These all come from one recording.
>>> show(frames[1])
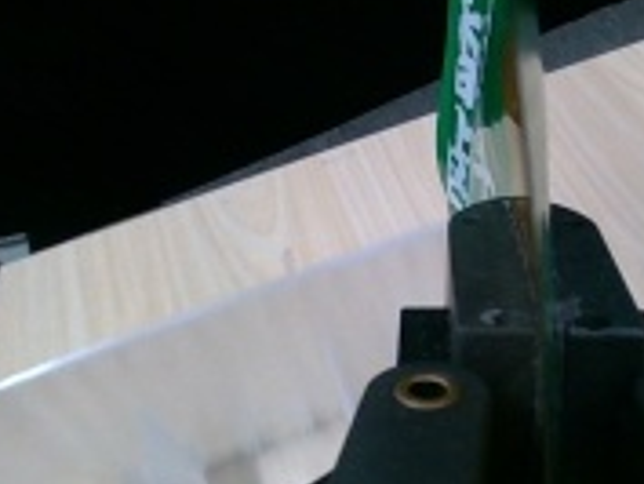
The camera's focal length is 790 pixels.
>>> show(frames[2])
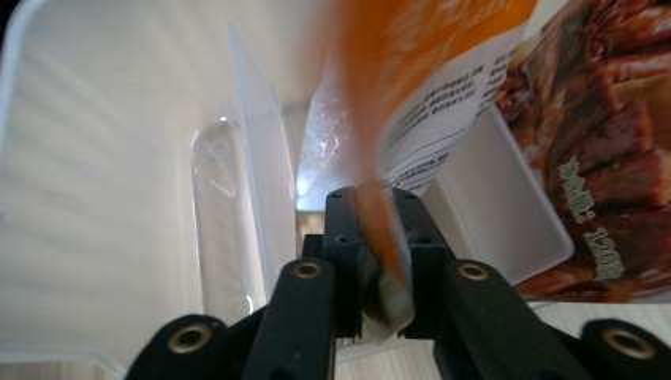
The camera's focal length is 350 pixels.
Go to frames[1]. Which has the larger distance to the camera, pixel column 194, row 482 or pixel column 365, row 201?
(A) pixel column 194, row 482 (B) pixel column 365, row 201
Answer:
(B)
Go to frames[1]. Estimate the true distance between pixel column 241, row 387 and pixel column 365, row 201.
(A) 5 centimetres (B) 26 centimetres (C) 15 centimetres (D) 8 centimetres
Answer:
(C)
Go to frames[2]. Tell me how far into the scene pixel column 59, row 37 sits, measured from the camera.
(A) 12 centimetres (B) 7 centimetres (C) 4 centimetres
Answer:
(A)
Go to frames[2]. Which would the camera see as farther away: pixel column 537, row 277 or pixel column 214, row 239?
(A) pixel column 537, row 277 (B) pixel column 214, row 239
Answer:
(B)
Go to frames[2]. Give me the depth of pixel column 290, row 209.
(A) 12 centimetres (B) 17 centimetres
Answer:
(B)
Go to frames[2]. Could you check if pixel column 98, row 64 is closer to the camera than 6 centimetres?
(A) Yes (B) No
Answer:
(B)
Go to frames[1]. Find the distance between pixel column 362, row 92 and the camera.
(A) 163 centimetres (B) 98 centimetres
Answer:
(B)
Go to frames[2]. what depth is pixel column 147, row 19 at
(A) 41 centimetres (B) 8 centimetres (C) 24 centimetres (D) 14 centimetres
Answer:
(D)
